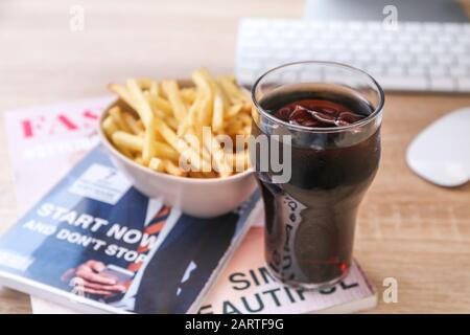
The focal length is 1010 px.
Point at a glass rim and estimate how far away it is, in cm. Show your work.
Location: (320, 129)
Opposite edges: (252, 95), (384, 103)
Size in pixels = sqrt((384 - 252)^2 + (103 - 95)^2) = 132 px
Actual size ≈ 8.8 cm
Distance = focal length * actual size / size in pixels = 1010 * 8.8 / 132 = 67.3 cm
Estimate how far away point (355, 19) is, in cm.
102.6
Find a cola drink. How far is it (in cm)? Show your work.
Location: (316, 180)
Opposite edges: (306, 287), (325, 86)
Size in pixels = sqrt((325 - 306)^2 + (287 - 86)^2) = 202 px
Actual size ≈ 13.9 cm
Distance = focal length * actual size / size in pixels = 1010 * 13.9 / 202 = 69.5 cm
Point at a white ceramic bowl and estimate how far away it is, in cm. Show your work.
Location: (184, 186)
Opposite edges: (104, 147), (240, 203)
Size in pixels = sqrt((240 - 104)^2 + (203 - 147)^2) = 147 px
Actual size ≈ 10.9 cm
Distance = focal length * actual size / size in pixels = 1010 * 10.9 / 147 = 74.9 cm
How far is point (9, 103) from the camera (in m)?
0.92
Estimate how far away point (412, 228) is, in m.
0.78
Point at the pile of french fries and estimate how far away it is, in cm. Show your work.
Location: (182, 125)
Opposite edges: (106, 117), (250, 132)
Size in pixels = sqrt((250 - 106)^2 + (132 - 117)^2) = 145 px
Actual size ≈ 11.0 cm
Distance = focal length * actual size / size in pixels = 1010 * 11.0 / 145 = 76.6 cm
